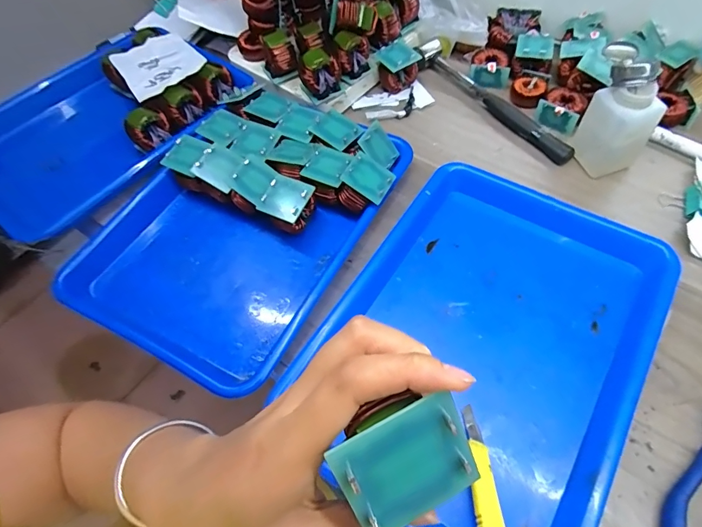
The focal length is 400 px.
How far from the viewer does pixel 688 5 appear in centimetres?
45.3

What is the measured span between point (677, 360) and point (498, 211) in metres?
0.212

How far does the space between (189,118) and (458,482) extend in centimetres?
53.5

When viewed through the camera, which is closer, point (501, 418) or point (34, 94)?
point (501, 418)

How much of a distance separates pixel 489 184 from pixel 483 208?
2.6 cm

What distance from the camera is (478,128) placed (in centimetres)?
50.8

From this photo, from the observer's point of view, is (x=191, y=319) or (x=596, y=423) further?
(x=191, y=319)

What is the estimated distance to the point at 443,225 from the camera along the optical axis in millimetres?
425

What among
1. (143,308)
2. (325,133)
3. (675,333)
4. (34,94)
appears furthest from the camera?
(34,94)

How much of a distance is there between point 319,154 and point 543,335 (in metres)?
0.293

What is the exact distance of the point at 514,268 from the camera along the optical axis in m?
0.391

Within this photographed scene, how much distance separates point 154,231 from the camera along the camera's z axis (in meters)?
0.470

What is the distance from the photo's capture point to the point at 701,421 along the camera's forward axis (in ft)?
0.979

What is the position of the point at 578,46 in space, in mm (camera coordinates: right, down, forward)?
(285, -270, 489)

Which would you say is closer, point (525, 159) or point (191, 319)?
point (191, 319)

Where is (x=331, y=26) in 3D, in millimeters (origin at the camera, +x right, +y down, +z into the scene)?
(-23, -299, 525)

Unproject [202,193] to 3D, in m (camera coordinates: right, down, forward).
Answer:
(-0.170, -0.080, 0.487)

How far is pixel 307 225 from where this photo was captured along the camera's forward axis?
448mm

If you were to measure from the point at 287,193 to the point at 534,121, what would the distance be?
324 mm

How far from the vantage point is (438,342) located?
36.5 centimetres

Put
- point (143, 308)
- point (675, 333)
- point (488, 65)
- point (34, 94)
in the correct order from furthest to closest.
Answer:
point (34, 94) → point (488, 65) → point (143, 308) → point (675, 333)

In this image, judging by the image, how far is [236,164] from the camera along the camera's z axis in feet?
1.445

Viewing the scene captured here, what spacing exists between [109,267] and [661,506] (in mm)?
541
